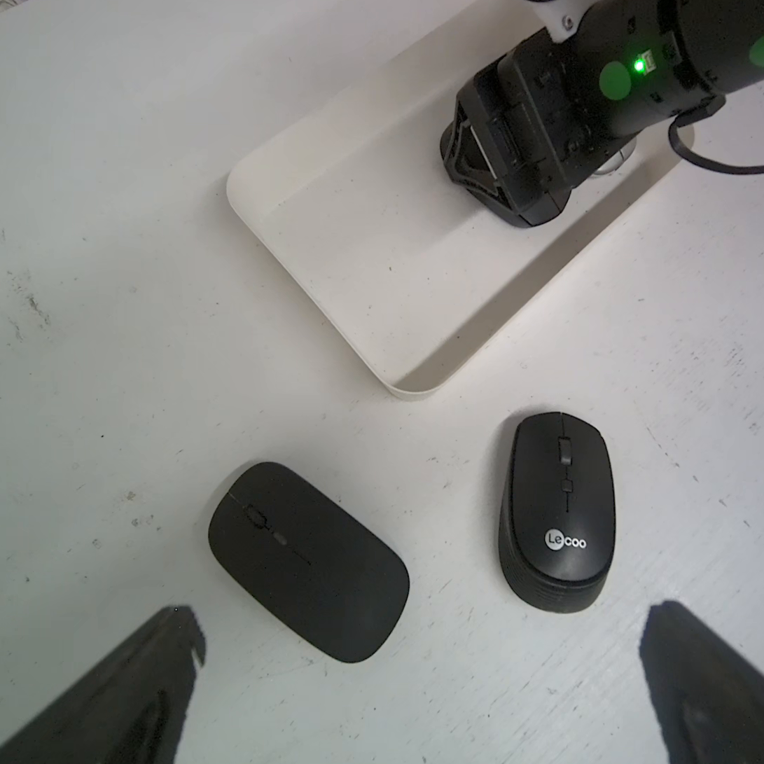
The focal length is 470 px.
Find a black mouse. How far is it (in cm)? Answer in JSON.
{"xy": [555, 526], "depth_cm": 24.1}
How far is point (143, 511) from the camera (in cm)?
26.6
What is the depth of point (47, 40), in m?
0.382
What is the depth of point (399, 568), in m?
0.249
